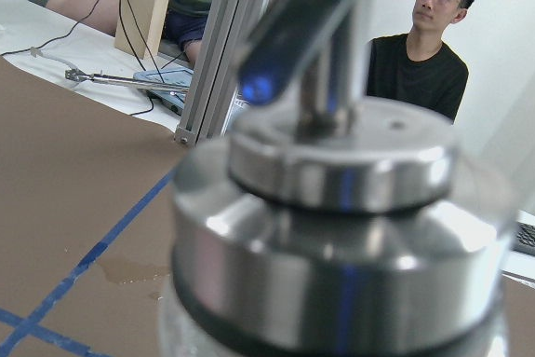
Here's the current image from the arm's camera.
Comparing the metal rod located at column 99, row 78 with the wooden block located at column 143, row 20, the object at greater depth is the wooden block.
